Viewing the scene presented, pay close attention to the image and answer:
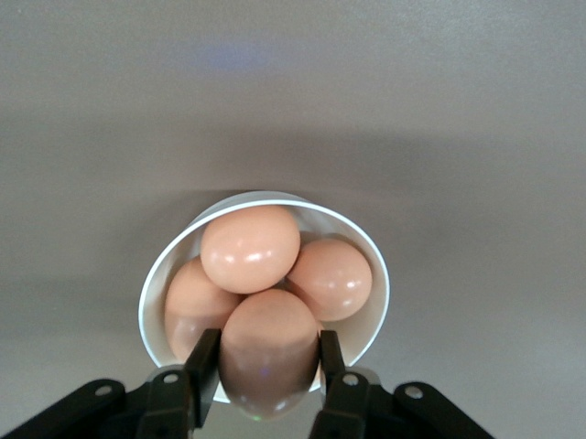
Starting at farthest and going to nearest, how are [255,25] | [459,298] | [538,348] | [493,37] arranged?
[538,348] → [459,298] → [493,37] → [255,25]

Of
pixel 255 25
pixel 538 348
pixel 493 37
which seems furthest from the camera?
pixel 538 348

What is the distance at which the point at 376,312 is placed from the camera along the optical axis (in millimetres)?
181

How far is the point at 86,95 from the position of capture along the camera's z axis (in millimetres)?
156

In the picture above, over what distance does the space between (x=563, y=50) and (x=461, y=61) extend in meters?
0.061

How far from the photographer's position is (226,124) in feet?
0.565

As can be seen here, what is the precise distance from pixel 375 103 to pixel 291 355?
0.422 feet

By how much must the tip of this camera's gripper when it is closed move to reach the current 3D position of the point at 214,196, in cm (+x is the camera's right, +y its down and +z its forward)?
(-3.1, -7.3, 2.1)

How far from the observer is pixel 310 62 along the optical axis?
168 millimetres

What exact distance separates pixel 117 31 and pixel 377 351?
244mm

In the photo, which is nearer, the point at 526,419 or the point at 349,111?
the point at 349,111

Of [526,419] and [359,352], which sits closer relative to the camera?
[359,352]

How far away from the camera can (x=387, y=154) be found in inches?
7.66

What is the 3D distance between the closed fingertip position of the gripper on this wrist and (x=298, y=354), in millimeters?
31

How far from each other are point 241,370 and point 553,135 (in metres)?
0.220

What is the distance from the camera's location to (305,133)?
0.595 ft

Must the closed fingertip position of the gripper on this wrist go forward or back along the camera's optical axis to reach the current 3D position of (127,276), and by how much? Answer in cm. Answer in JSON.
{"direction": "forward", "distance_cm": 3.0}

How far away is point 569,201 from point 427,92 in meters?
0.135

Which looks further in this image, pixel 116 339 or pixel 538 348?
pixel 538 348

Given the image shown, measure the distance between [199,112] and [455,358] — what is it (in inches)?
10.03

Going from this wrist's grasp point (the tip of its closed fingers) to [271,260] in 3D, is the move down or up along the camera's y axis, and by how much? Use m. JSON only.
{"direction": "up", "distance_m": 0.043}

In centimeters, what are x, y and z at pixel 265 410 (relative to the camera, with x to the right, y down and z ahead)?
(-1.1, 7.1, 13.2)

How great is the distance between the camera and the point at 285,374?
0.436ft

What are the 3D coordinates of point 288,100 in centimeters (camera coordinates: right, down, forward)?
(-0.3, -5.9, 17.3)

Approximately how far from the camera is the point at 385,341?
0.252 metres

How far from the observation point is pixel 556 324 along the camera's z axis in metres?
0.281

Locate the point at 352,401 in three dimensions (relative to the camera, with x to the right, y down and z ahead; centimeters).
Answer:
(1.7, 5.4, 10.5)
